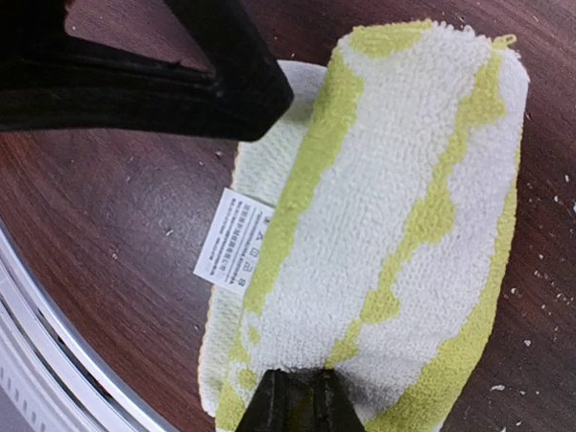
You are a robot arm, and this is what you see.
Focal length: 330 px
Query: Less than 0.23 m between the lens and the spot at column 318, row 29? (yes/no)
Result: Yes.
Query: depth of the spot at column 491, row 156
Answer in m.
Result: Somewhere near 0.052 m.
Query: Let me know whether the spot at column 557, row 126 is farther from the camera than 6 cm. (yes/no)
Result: Yes.
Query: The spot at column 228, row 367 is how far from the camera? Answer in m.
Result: Close to 0.096 m.
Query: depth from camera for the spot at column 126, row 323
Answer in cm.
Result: Depth: 13.4 cm.
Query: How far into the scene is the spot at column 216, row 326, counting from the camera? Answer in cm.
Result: That's 10.1 cm.
